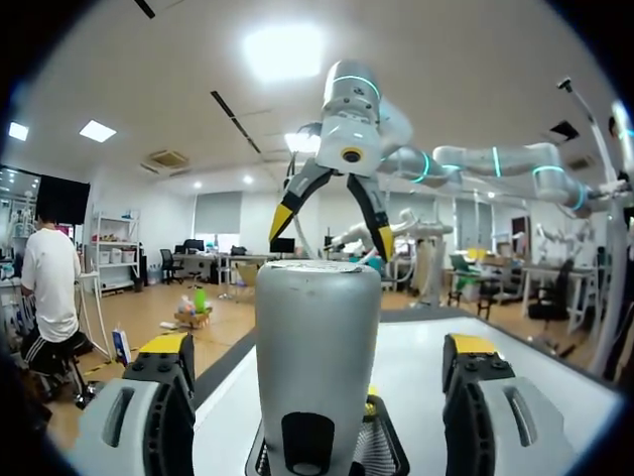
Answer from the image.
What's the distance to the surface at 176,237 from the camera position? Roughly is fine.

The image puts the surface at 176,237 at a depth of 16 ft.

Need depth of the surface at 471,207 from the camera. Roughly is fine.

Along the camera's viewing axis, the surface at 471,207 is 13 ft out.

Find the difference in distance from the camera, the surface at 283,157 versus the probe at 317,349. Roughly is fine.

The offset in depth of the surface at 283,157 relative to the probe at 317,349 is 12 ft.

Are the camera and the surface at 388,391 less than 0.4 ft apart? Yes or no?

No

From the surface at 175,246, how far is the probe at 317,349? Roughly is fine.

The segment joining the surface at 175,246 and the probe at 317,349 has a length of 20 ft.

